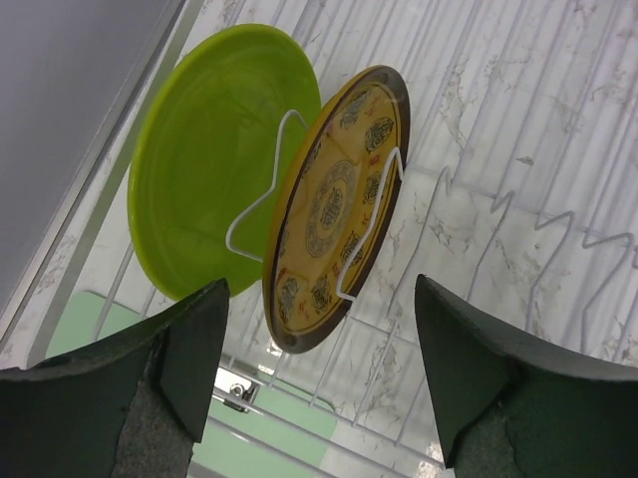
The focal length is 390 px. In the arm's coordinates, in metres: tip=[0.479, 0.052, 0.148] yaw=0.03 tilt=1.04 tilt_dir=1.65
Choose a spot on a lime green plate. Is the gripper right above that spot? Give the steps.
Lime green plate: pixel (204, 151)
Spot straight below the gripper: (334, 294)
Error right in the image ≈ -0.054 m
Error up in the image ≈ 0.064 m
Image right, in the arm's axes = (cos(yaw), sin(yaw)) = (cos(0.03), sin(0.03)) = (1.000, 0.030)
Image up, in the arm's axes = (-sin(yaw), cos(yaw)) = (-0.030, 1.000)
Move = error right * image right + error up * image up = -0.054 * (1.000, 0.030) + 0.064 * (-0.030, 1.000) = (-0.056, 0.062) m
Target = tip + move = (0.479, 0.052) + (-0.056, 0.062) = (0.423, 0.114) m
Length of the move = sqrt((-0.056)^2 + 0.062^2) = 0.084 m
Lined up (within 0.02 m)? 0.084 >= 0.02, so no
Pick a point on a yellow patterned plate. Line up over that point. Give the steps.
Yellow patterned plate: pixel (324, 206)
Spot straight below the gripper: (334, 294)
Error right in the image ≈ -0.003 m
Error up in the image ≈ 0.045 m
Image right, in the arm's axes = (cos(yaw), sin(yaw)) = (cos(0.03), sin(0.03)) = (1.000, 0.030)
Image up, in the arm's axes = (-sin(yaw), cos(yaw)) = (-0.030, 1.000)
Move = error right * image right + error up * image up = -0.003 * (1.000, 0.030) + 0.045 * (-0.030, 1.000) = (-0.004, 0.045) m
Target = tip + move = (0.479, 0.052) + (-0.004, 0.045) = (0.475, 0.097) m
Length of the move = sqrt((-0.004)^2 + 0.045^2) = 0.045 m
Lined up before the move (within 0.02 m)? 0.045 >= 0.02, so no
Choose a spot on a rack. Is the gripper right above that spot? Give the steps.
Rack: pixel (514, 211)
Spot straight below the gripper: (334, 294)
Error right in the image ≈ 0.125 m
Error up in the image ≈ 0.057 m
Image right, in the arm's axes = (cos(yaw), sin(yaw)) = (cos(0.03), sin(0.03)) = (1.000, 0.030)
Image up, in the arm's axes = (-sin(yaw), cos(yaw)) = (-0.030, 1.000)
Move = error right * image right + error up * image up = 0.125 * (1.000, 0.030) + 0.057 * (-0.030, 1.000) = (0.123, 0.061) m
Target = tip + move = (0.479, 0.052) + (0.123, 0.061) = (0.602, 0.113) m
Length of the move = sqrt(0.123^2 + 0.061^2) = 0.137 m
Lined up (within 0.02 m)? 0.137 >= 0.02, so no
